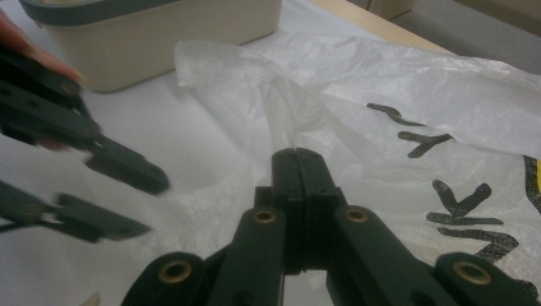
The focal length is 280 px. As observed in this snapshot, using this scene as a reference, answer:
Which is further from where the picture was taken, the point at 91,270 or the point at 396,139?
the point at 396,139

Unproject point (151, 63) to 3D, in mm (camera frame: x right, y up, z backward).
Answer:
(-121, 92, -282)

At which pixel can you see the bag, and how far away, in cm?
(383,70), 31.1 cm

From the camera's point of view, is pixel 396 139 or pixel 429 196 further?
pixel 396 139

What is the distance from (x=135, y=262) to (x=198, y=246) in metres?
0.041

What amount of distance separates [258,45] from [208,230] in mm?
244

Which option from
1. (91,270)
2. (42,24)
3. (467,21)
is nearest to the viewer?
(91,270)

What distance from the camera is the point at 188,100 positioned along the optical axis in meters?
0.280

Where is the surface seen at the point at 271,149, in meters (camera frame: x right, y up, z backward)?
(0.001, 0.003, -0.245)

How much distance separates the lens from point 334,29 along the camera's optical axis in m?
0.381

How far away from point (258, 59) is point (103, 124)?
17.1 cm

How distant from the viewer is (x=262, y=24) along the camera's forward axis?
344 mm

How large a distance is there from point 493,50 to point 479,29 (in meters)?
0.238

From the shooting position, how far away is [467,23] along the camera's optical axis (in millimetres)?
1890

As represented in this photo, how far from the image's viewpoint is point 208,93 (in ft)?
0.938

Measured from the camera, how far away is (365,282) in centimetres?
5.4

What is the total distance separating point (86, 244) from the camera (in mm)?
188

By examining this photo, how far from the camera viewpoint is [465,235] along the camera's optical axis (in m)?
0.198
